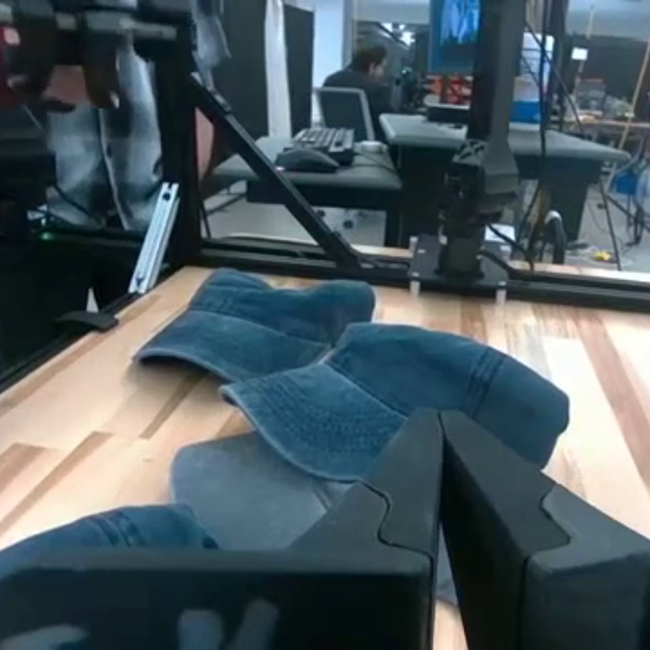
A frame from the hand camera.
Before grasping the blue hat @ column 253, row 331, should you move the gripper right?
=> no
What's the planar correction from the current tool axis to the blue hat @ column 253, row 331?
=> 12.3cm left / 12.6cm down
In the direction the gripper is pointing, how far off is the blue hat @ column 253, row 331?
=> 38.6cm
